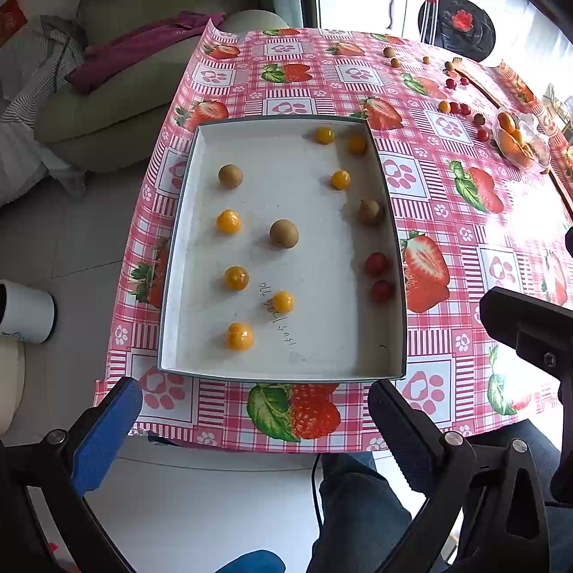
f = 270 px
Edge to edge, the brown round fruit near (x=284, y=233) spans 1 in.
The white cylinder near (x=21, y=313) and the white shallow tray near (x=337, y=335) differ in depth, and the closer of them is the white shallow tray.
